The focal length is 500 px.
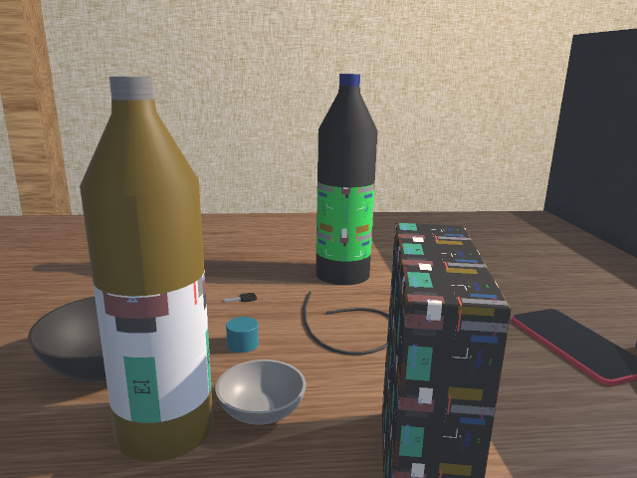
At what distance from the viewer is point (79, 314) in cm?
59.5

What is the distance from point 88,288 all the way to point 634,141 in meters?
0.972

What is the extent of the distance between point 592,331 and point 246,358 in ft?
1.434

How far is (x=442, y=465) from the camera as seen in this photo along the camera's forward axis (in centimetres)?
31.7

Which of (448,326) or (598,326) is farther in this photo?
(598,326)

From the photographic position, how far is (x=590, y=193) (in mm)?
1048

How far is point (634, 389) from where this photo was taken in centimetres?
53.7

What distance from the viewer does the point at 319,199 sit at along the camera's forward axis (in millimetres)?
762

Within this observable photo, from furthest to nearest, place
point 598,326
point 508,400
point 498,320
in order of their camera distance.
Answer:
point 598,326, point 508,400, point 498,320

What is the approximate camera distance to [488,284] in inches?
12.16

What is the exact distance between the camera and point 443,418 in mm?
306

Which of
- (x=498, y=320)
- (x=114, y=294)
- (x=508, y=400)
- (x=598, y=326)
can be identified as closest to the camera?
(x=498, y=320)

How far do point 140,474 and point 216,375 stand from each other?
0.475 feet

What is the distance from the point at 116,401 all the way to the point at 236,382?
12.6cm

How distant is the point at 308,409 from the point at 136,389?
0.171m

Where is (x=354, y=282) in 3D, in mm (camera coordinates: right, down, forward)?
(57, 67, 782)

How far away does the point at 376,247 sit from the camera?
94.7cm

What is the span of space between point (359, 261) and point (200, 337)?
391mm

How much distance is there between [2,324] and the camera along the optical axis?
646mm

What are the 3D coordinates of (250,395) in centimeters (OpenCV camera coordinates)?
(-6.9, 15.9, 50.9)

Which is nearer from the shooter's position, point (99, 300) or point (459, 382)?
point (459, 382)

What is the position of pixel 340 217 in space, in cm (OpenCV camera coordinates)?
(3.3, -3.2, 74.6)

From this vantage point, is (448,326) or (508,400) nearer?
(448,326)
